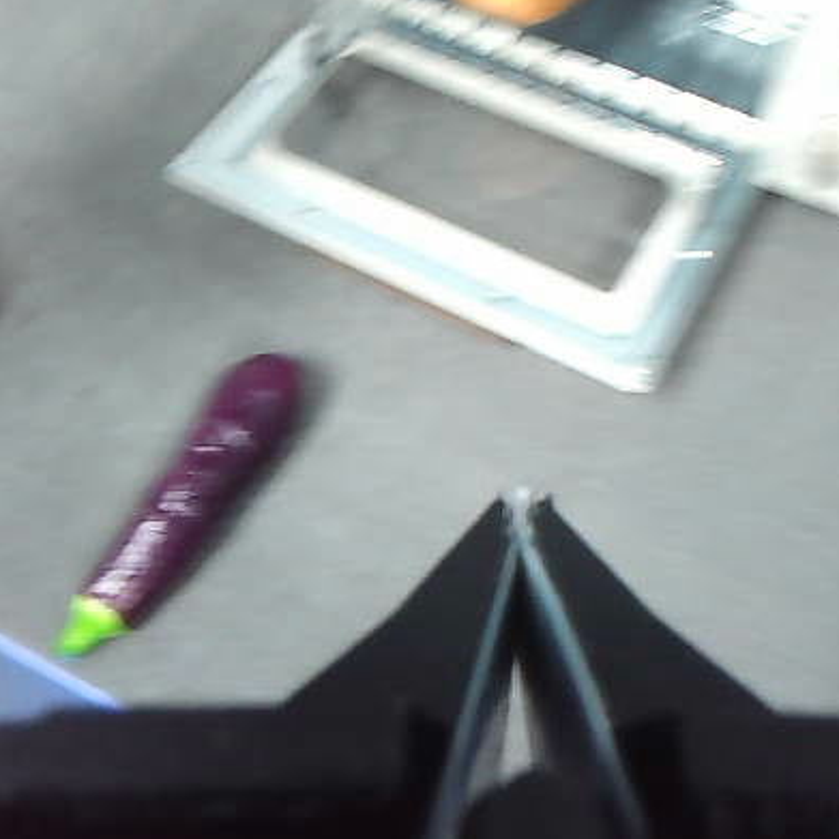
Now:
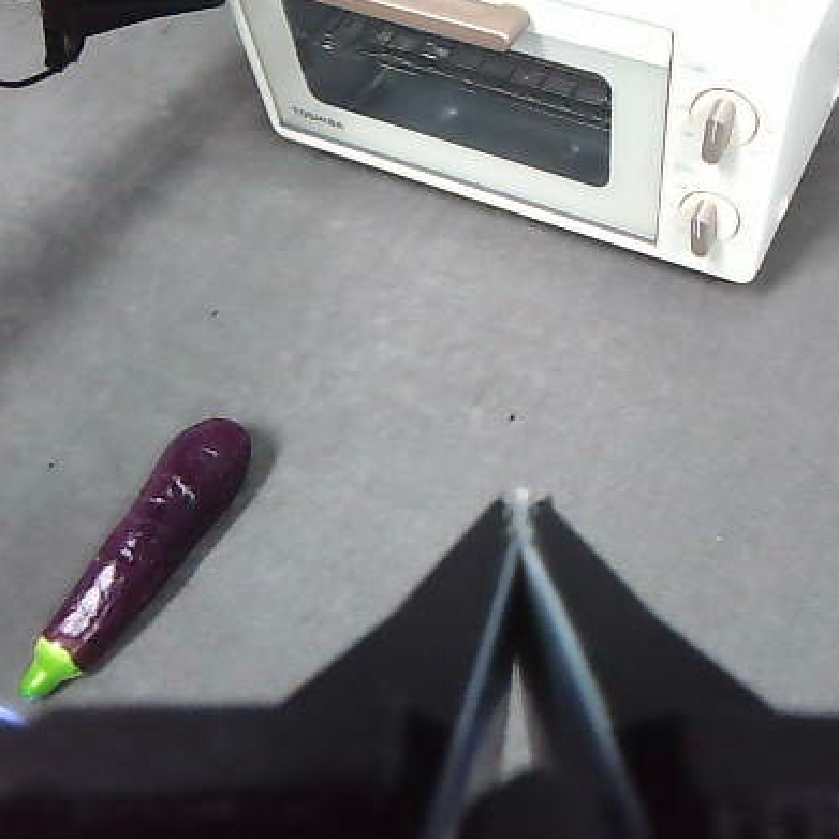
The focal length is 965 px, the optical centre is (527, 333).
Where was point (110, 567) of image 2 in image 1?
[149, 522]
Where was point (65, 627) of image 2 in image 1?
[102, 586]
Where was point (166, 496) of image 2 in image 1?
[210, 444]
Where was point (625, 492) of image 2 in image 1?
[717, 456]
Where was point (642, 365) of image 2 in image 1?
[740, 307]
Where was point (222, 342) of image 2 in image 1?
[268, 257]
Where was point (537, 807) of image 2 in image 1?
on the gripper
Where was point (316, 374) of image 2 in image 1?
[373, 300]
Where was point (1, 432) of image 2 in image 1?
[29, 351]
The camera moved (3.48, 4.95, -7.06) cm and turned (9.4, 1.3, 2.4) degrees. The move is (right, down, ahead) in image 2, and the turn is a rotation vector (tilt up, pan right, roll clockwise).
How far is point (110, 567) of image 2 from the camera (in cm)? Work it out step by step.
Same point in image 1: (149, 522)
Lens distortion: small
With the camera's turn undone = (149, 522) rotated by (-9.4, -1.3, -2.4) degrees = (116, 714)
Shift in y = 714 - 567 = 147 px
Pixels from centre = 714 - 333 = 381 px
Depth = (focal length × move down - pixels from centre × move ahead) / shift = (965 × 4.95 - 381 × (-7.06)) / 147 = (4776.75 - (-2689.86)) / 147 = 7466.61 / 147 = 50.8 cm
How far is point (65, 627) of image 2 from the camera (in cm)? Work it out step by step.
Same point in image 1: (102, 586)
Lens distortion: small
With the camera's turn undone = (102, 586) rotated by (-9.4, -1.3, -2.4) degrees = (64, 788)
Shift in y = 788 - 627 = 161 px
Pixels from centre = 788 - 333 = 455 px
Depth = (focal length × move down - pixels from centre × move ahead) / shift = (965 × 4.95 - 455 × (-7.06)) / 161 = (4776.75 - (-3212.3)) / 161 = 7989.05 / 161 = 49.6 cm
